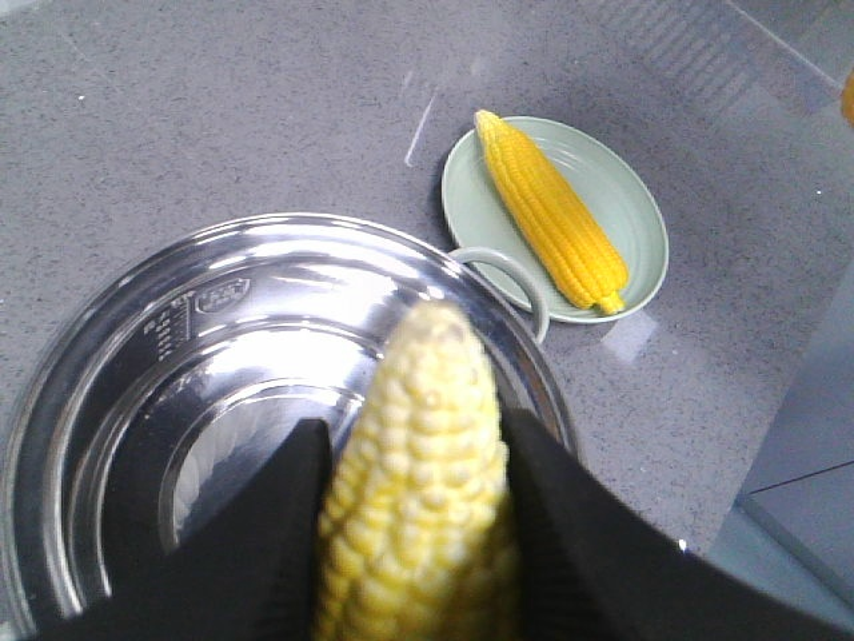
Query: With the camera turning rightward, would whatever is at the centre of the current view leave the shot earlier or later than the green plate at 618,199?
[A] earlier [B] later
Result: A
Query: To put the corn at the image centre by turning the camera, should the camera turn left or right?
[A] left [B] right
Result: B
